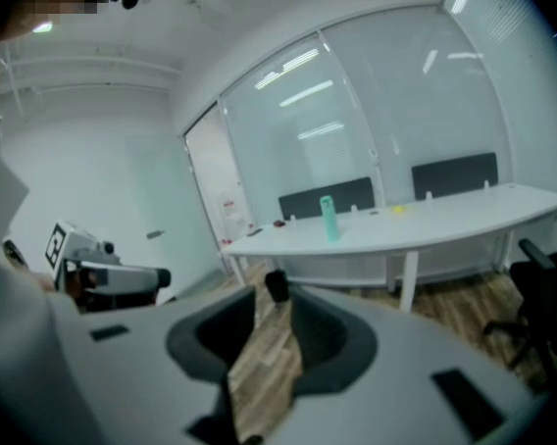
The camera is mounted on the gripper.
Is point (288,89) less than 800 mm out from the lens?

no

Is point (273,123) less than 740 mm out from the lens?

no

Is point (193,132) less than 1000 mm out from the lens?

no

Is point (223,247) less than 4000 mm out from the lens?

yes

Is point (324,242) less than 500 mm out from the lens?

no

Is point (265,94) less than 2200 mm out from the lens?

yes

